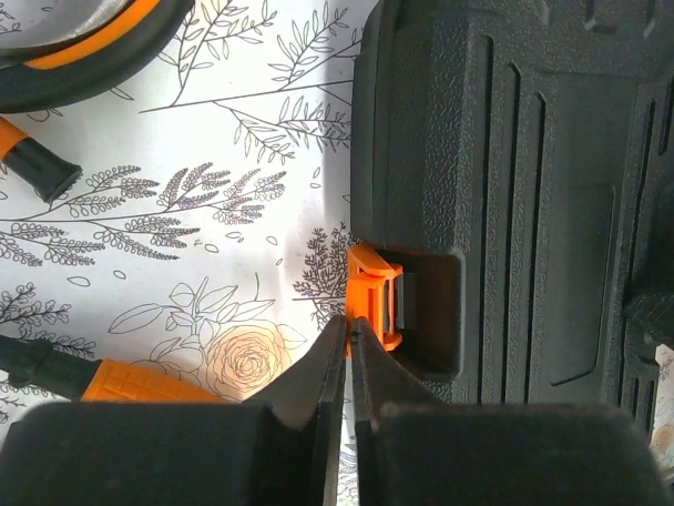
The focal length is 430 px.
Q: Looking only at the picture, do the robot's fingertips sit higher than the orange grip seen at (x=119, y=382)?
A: Yes.
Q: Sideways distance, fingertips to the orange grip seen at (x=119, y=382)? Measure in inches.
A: Best guess: 3.1 in to the left.
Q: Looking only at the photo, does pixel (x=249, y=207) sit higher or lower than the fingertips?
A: Pixel (x=249, y=207) is higher in the photo.
